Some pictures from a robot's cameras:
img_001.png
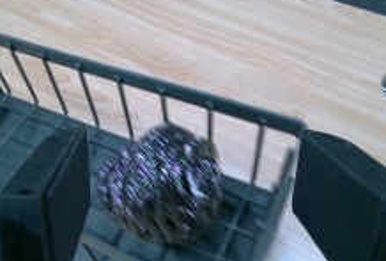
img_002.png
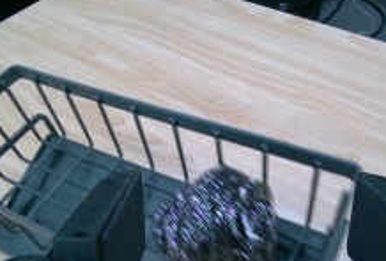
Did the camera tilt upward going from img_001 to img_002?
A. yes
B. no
A
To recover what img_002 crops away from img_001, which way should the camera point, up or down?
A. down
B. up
A
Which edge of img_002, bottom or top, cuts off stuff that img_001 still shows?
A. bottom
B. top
A
